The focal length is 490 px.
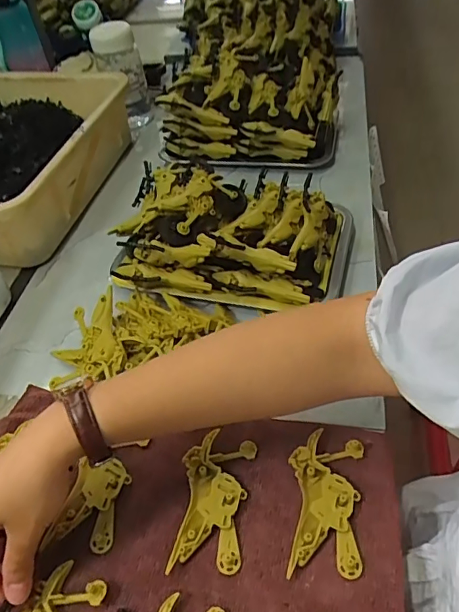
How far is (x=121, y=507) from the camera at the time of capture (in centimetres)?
37.1

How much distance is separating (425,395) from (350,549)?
138mm

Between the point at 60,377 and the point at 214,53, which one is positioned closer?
the point at 60,377

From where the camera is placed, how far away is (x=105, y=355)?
0.44 metres

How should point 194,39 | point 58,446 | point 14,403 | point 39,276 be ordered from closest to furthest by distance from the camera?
point 58,446 < point 14,403 < point 39,276 < point 194,39

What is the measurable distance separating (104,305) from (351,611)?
1.053ft

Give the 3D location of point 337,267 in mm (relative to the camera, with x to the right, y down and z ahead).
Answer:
(113, -40, 510)

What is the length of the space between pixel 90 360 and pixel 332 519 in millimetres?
248

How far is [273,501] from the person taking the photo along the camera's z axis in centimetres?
36.6

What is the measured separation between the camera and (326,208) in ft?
1.74

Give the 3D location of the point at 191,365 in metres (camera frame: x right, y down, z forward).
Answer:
(-0.024, 0.038, 0.309)

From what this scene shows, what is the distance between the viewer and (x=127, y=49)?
0.70 meters

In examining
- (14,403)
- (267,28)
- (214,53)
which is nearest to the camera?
(14,403)

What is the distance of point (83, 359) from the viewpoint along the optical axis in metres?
0.46

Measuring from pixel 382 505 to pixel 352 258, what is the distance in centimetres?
27.5

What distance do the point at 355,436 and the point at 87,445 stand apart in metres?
0.22

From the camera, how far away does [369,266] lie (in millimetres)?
544

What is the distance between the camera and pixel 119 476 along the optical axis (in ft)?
1.25

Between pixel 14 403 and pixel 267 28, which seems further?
pixel 267 28

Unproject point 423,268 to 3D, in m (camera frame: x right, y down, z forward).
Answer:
(0.110, -0.021, 0.275)

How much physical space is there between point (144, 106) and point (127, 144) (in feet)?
0.24

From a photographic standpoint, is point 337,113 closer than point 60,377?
No

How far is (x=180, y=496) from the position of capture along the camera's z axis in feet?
1.22
